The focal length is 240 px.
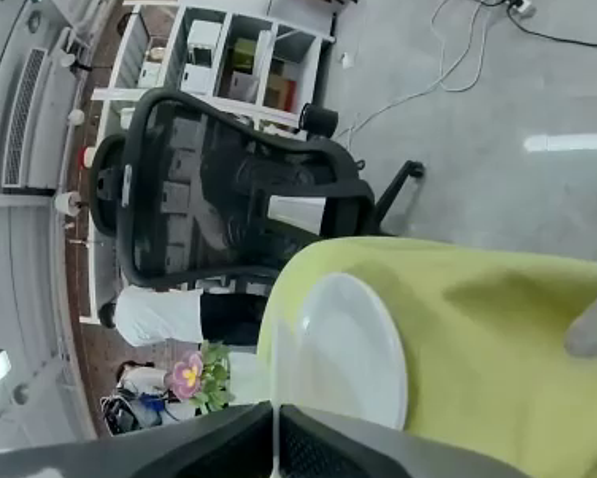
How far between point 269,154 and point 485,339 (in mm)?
696

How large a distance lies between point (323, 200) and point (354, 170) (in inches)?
6.20

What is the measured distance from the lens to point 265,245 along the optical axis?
73.4 cm

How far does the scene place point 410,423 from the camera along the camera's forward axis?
95 mm

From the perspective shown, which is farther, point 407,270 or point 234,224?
point 234,224

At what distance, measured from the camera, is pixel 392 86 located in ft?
4.033

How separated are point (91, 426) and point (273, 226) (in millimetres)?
4174

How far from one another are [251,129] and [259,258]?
0.372 meters

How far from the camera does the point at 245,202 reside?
2.255ft

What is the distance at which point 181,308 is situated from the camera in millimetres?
1268

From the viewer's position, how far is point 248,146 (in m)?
0.669

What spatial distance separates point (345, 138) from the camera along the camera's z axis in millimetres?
1695

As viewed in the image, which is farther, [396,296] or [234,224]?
[234,224]

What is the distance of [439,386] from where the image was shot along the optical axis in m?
0.094

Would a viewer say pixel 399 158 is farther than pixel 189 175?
Yes

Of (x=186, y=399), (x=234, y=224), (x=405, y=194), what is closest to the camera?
(x=186, y=399)

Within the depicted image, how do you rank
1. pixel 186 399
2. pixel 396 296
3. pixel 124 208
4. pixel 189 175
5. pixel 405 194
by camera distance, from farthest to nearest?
pixel 405 194
pixel 189 175
pixel 124 208
pixel 186 399
pixel 396 296

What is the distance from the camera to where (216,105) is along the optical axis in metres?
1.848

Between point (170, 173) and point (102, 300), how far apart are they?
2078mm

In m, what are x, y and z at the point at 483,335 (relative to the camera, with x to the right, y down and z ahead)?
(0.099, 0.046, 0.104)

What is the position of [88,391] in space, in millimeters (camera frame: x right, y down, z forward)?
(-2853, 1932, 2121)

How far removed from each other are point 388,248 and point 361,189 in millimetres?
546

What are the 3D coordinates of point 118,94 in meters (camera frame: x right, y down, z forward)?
(-1.407, -1.252, 1.581)
